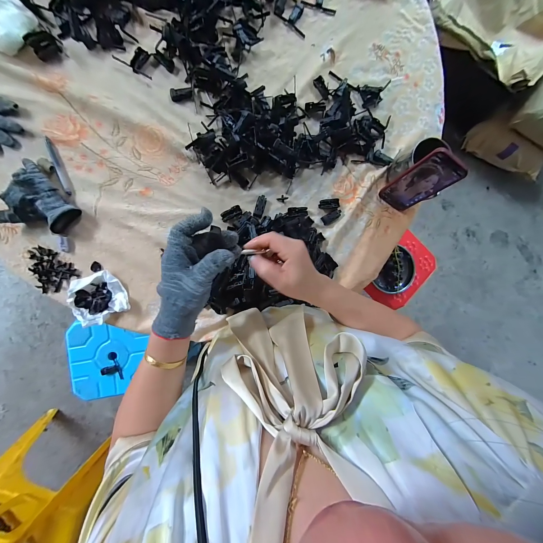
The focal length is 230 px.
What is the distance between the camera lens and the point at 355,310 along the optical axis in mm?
345

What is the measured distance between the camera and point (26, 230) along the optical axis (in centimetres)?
48.3

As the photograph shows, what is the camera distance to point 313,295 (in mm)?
323

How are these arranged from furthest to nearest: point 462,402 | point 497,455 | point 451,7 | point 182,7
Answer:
point 451,7, point 182,7, point 462,402, point 497,455

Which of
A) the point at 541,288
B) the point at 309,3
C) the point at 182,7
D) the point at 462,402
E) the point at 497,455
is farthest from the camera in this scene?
the point at 541,288

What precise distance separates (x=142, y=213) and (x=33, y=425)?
1.466 meters

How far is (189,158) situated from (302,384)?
502 mm

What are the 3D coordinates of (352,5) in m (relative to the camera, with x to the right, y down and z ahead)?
(0.197, -0.644, 0.565)

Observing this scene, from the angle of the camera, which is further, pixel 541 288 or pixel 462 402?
pixel 541 288

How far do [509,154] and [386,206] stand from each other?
1607 millimetres

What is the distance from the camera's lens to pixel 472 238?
1.526 meters

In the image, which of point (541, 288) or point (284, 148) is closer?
point (284, 148)

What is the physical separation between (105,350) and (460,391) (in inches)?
36.26

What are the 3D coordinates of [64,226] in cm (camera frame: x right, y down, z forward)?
(-42.1, -9.2, 47.4)

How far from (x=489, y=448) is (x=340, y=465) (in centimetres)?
10.9

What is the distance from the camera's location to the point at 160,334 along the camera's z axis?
28.8 cm

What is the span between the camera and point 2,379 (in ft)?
4.068

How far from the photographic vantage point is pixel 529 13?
126.1 cm

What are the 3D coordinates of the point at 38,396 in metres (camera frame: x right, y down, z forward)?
(-1.228, 0.661, 1.233)

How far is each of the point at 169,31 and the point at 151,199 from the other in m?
0.329

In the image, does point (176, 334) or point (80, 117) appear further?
point (80, 117)

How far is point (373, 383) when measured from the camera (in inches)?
8.66

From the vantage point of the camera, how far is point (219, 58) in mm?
479
